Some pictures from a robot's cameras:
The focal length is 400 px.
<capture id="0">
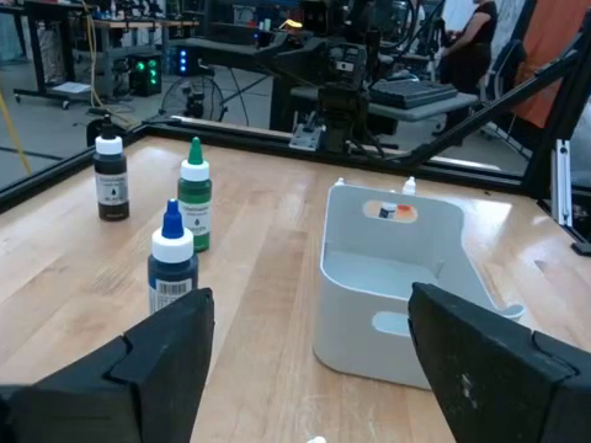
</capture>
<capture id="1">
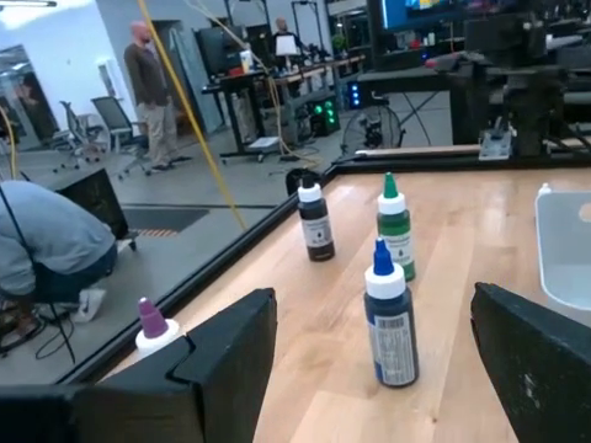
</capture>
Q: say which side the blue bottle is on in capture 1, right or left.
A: Right
